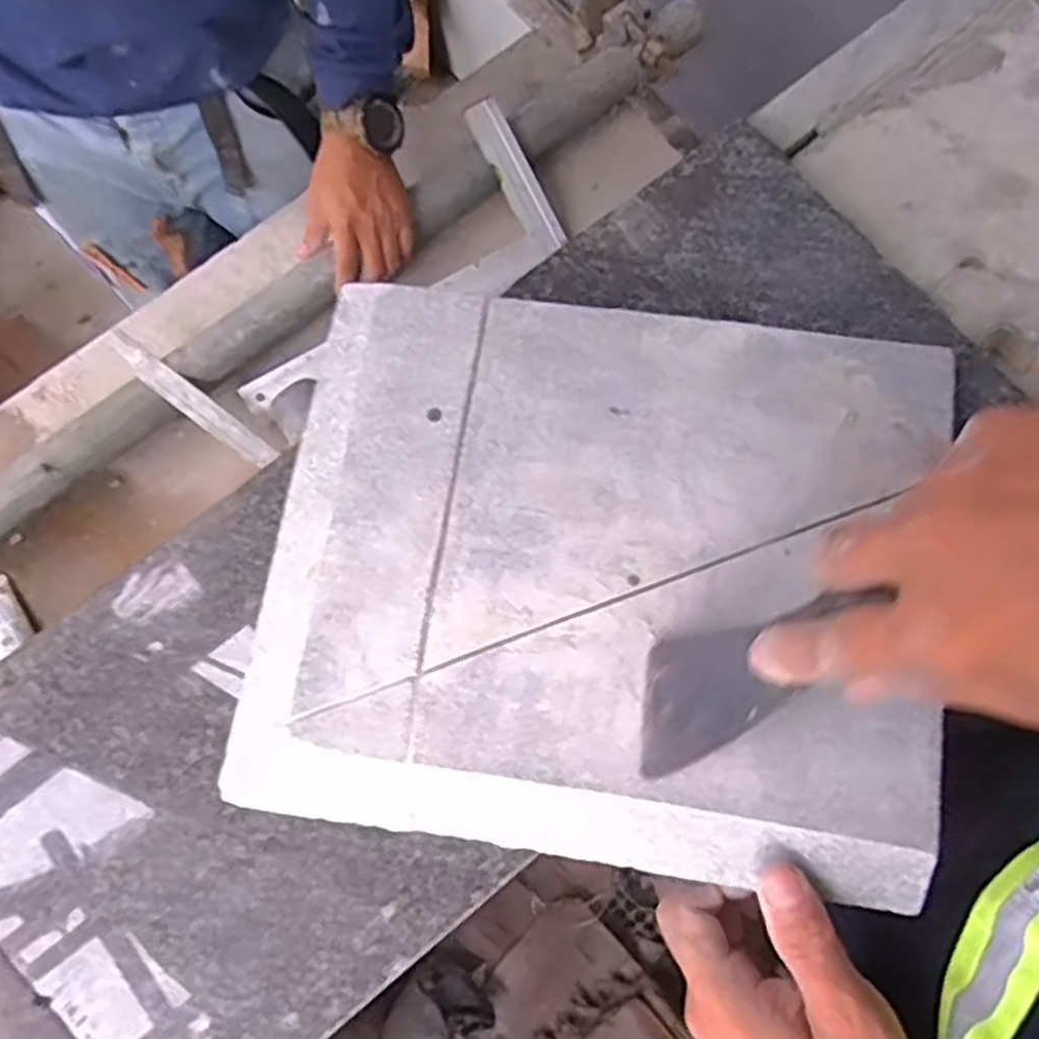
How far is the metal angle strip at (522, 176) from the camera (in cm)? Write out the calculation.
Opposite edges: (477, 103), (554, 251)
Real size ≈ 16.7 cm
Apparent size = √((554 − 477)² + (251 − 103)²) = 167 px
Focal length ≈ 810 px
Distance from the camera = focal length × real size ÷ apparent size = 810 × 16.7 ÷ 167 = 81.0 cm
